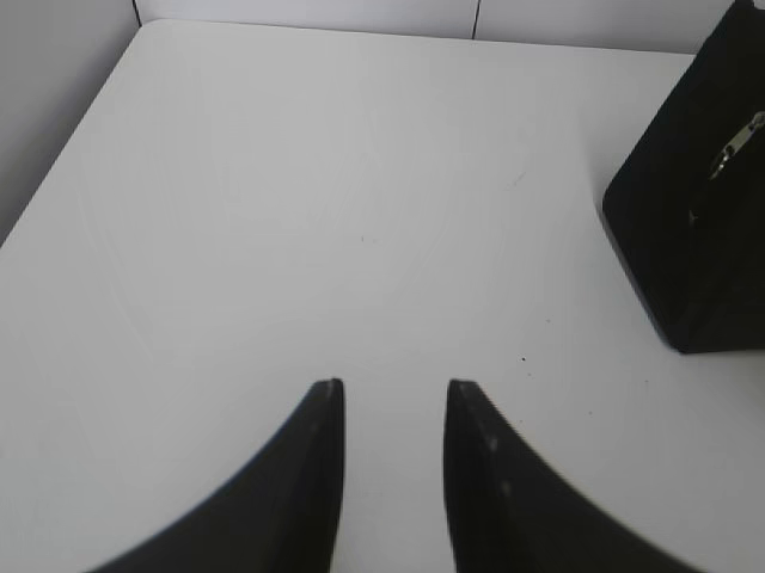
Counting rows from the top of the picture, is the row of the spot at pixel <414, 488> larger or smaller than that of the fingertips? Larger
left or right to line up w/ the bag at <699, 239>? Right
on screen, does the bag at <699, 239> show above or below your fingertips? Above
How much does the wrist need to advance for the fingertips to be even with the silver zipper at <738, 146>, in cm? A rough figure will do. 25 cm
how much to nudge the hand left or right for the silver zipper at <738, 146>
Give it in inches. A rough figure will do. Right: 8 in
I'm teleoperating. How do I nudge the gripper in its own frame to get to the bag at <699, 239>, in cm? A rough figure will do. Right: 20 cm, then down: 4 cm, then forward: 26 cm
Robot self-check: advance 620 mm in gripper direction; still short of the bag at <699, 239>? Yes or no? No
